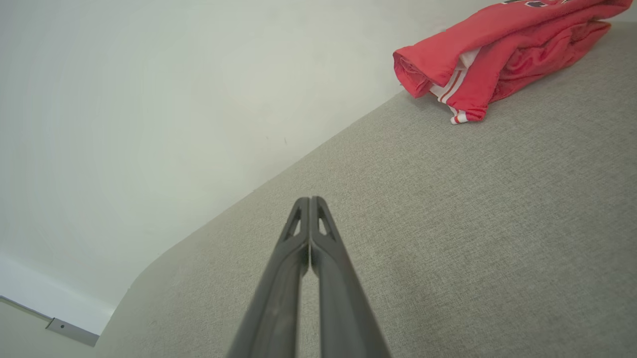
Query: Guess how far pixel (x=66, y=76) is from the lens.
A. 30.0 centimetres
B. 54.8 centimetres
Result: B
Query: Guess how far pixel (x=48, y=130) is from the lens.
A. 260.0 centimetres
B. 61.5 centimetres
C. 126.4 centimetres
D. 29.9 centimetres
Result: B
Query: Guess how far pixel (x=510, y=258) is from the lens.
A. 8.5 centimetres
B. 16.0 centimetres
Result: B
